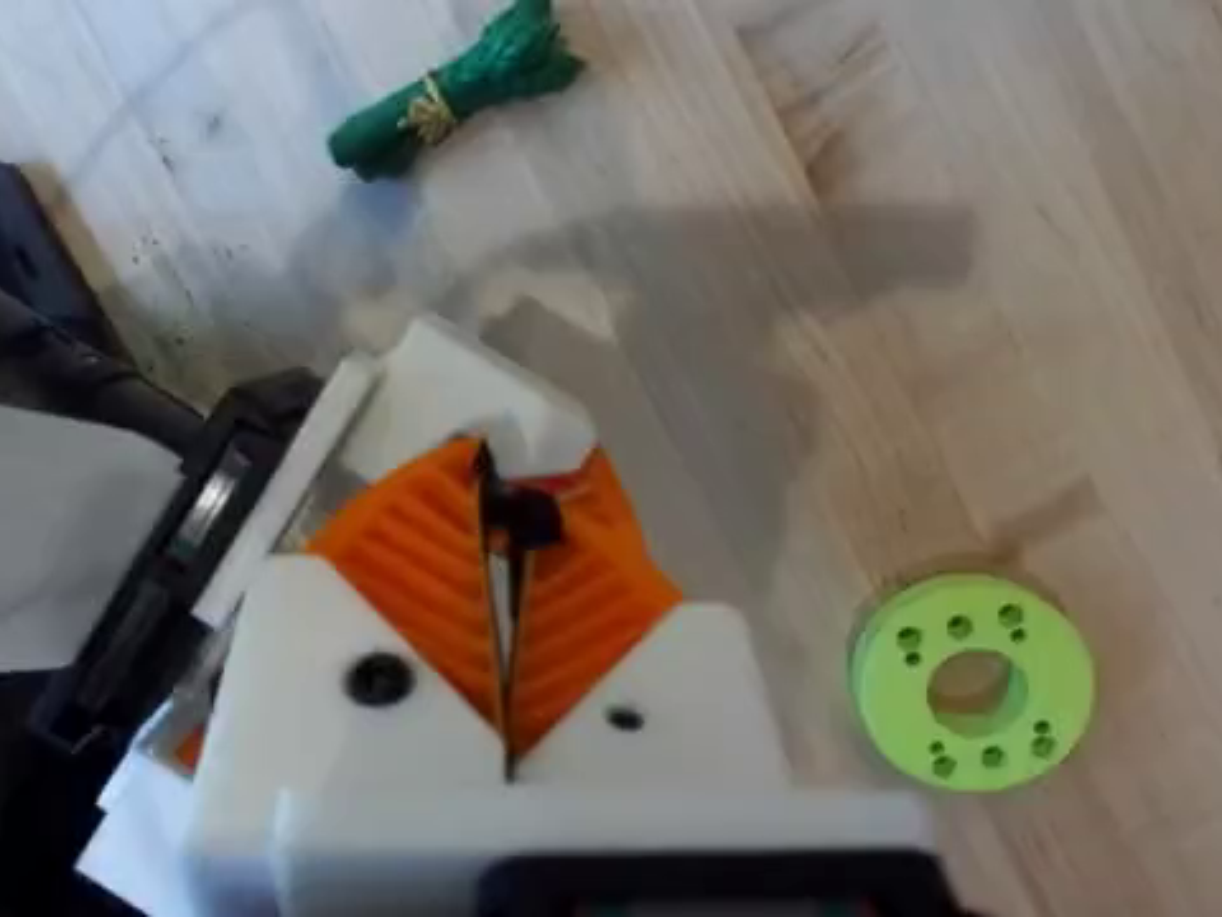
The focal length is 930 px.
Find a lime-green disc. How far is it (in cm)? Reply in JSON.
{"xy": [973, 747], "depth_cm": 37.3}
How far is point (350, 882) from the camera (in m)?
0.10
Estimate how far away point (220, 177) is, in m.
0.40
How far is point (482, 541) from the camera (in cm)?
17.0
